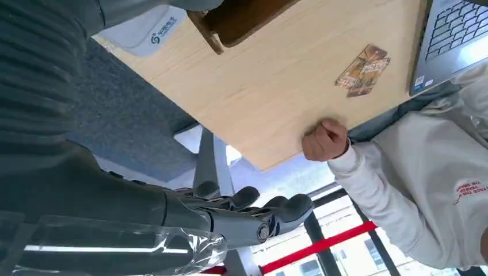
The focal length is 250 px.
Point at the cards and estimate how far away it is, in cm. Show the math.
Pixel: (362, 70)
Endpoints: (347, 91), (384, 51)
Span in the image = √((384 - 347)² + (91 - 51)²) = 54 px
True span ≈ 9.1 cm
Depth = focal length · true span / span in the image = 250 · 9.1 / 54 = 42.1 cm
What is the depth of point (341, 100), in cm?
49.2
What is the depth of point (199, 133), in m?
1.632
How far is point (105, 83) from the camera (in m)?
1.178
